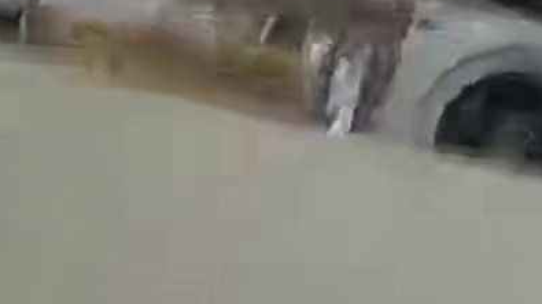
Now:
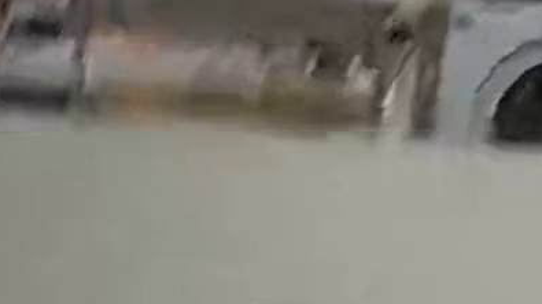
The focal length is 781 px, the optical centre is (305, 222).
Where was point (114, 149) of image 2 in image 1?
[61, 103]
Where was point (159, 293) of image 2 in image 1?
[93, 272]
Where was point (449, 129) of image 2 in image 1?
[397, 123]
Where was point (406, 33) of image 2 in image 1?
[367, 15]
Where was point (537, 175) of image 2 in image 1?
[480, 193]
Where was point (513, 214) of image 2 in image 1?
[453, 232]
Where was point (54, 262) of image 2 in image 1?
out of view
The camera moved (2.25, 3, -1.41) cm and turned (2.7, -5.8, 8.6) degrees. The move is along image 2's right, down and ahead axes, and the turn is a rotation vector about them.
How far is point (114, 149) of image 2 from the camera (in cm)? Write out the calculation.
Same point in image 1: (61, 103)
Lens distortion: too large to triangulate
Depth by eye ~ 101.2 cm
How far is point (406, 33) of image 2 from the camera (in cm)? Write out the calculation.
Same point in image 1: (367, 15)
Lens distortion: small
Without the rotation = (367, 15) rotated by (-2.7, 5.8, -8.6) degrees = (417, 39)
Parallax in x = 417 - 406 = 11 px
Pixels from centre = 417 - 305 = 112 px
Depth = (focal length * move right - pixels from centre * move ahead) / parallax = (781 * 2.25 - 112 * (-1.41)) / 11 = (1757.25 - (-157.92)) / 11 = 1915.17 / 11 = 174.1 cm
